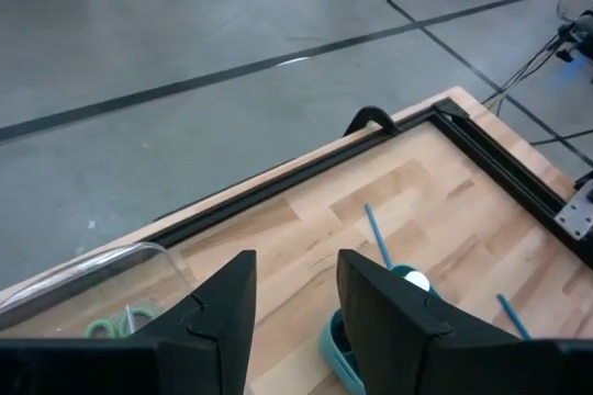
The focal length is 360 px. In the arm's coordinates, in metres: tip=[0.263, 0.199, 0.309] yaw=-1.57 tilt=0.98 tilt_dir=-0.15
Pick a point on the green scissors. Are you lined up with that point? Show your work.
Green scissors: at (115, 328)
Where the gripper would land if lowered vertically: (210, 394)
Gap right in the image ≈ -0.107 m
Gap up in the image ≈ 0.057 m
Image right, in the arm's axes = (cos(yaw), sin(yaw)) = (cos(-1.57), sin(-1.57)) = (0.001, -1.000)
Image up, in the arm's axes = (-sin(yaw), cos(yaw)) = (1.000, 0.001)
Move = gap right × image right + gap up × image up = -0.107 × (0.001, -1.000) + 0.057 × (1.000, 0.001) = (0.057, 0.107) m
Target = tip + move = (0.263, 0.199) + (0.057, 0.107) = (0.320, 0.306) m
Distance to move = √(0.057² + 0.107²) = 0.121 m
Lined up (within 0.02 m)? 0.121 ≥ 0.02, so no
